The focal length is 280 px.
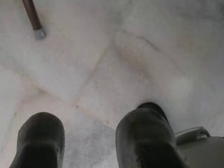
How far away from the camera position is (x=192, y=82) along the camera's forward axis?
0.612m

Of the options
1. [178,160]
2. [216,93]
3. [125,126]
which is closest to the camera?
[178,160]

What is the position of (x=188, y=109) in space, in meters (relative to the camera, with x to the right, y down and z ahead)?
(0.153, 0.053, 0.611)

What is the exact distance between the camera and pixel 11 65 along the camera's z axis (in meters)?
0.623

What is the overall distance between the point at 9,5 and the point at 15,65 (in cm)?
13.2

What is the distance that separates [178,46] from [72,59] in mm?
216

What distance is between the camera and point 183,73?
61.2 cm

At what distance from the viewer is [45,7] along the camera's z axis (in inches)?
24.60

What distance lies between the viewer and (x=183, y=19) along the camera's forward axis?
617 millimetres

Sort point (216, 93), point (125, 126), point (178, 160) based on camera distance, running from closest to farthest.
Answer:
point (178, 160) < point (125, 126) < point (216, 93)

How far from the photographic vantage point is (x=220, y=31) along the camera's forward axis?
615 mm

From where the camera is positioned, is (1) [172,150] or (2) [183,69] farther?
(2) [183,69]

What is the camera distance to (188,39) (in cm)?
61.5

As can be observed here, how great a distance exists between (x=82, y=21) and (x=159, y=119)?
55.0 cm

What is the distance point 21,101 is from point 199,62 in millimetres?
381

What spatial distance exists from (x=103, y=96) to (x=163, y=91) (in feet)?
0.400

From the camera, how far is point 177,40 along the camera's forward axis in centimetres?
61.5

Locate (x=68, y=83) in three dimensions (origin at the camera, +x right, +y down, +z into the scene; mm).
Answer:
(-95, 0, 617)

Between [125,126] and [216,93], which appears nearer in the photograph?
[125,126]

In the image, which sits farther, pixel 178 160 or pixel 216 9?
pixel 216 9

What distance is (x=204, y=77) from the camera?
0.612 meters

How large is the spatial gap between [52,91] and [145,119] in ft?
1.784

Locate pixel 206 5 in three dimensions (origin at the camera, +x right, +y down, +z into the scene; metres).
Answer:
(0.182, -0.151, 0.618)
